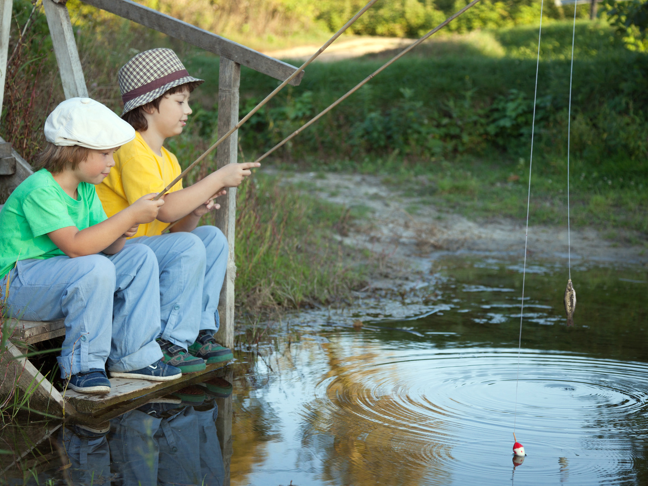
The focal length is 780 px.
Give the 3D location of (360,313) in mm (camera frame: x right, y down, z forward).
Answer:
(248, 481, 5346)

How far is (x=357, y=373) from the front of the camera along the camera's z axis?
159 inches

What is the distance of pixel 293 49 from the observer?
17058 millimetres

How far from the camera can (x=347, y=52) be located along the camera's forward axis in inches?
658

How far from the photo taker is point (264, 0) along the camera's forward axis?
63.8ft

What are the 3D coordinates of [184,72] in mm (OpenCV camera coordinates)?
(-697, -854, 3932)

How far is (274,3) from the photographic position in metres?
19.8

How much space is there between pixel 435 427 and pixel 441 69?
9.18 meters

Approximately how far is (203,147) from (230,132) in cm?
387

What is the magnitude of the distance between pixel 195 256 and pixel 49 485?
4.56 feet

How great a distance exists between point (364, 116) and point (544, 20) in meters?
12.3

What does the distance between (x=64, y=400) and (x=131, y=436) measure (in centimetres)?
36

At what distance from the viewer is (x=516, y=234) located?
7683mm

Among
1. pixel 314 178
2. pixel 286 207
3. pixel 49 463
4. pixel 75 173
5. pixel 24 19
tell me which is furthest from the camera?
pixel 314 178

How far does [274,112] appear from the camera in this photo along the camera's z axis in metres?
11.6

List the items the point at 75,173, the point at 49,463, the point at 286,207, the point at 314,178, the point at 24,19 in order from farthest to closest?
1. the point at 314,178
2. the point at 286,207
3. the point at 24,19
4. the point at 75,173
5. the point at 49,463

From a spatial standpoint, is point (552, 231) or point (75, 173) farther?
point (552, 231)

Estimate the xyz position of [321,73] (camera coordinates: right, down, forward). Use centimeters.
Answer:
(-4, -262, 1210)

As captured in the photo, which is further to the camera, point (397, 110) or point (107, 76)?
point (397, 110)

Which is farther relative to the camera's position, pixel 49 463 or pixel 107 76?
pixel 107 76

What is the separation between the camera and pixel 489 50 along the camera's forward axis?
15.7m

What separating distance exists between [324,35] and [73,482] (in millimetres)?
18789

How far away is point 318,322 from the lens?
5.12 m
